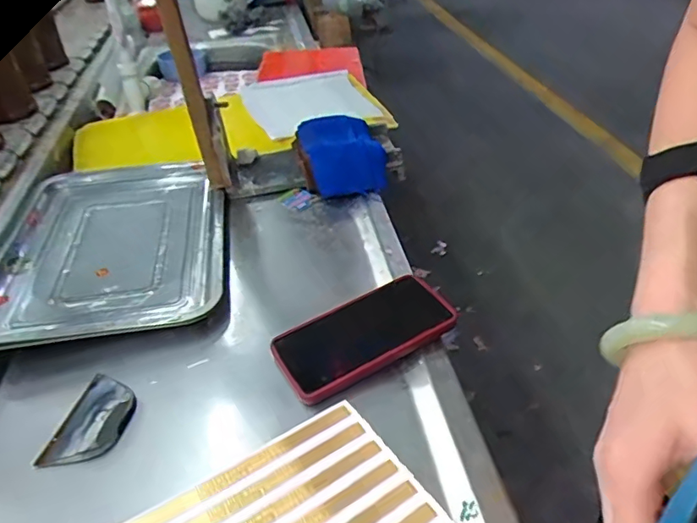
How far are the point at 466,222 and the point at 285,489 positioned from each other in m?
1.73

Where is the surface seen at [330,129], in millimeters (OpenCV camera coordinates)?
(-26, -189, 742)

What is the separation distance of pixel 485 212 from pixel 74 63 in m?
1.45

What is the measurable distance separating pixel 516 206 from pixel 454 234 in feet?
1.55

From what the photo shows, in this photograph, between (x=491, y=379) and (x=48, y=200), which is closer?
(x=48, y=200)

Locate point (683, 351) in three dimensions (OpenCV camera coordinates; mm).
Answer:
(170, 46, 262)

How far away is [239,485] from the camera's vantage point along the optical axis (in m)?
0.27

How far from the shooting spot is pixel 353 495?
26.0 cm

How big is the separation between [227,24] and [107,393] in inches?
51.96

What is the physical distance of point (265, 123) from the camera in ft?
3.49

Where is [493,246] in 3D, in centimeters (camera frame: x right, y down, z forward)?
(52.5, -5.4, 187.5)

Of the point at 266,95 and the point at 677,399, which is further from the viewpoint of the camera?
the point at 266,95

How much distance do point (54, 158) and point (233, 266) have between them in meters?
0.43

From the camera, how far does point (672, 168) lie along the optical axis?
0.32 m

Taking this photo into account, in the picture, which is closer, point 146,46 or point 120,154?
point 120,154

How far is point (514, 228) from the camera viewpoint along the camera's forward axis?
2058 millimetres

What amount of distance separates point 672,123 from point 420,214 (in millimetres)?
1425

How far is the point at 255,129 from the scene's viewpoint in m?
1.05

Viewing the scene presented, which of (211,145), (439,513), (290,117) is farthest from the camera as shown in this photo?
(290,117)

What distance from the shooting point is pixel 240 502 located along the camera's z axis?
10.19 inches

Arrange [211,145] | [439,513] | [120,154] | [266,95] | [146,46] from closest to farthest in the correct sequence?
[439,513] < [211,145] < [120,154] < [266,95] < [146,46]

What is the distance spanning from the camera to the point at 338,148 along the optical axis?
719mm

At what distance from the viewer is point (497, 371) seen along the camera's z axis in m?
1.39
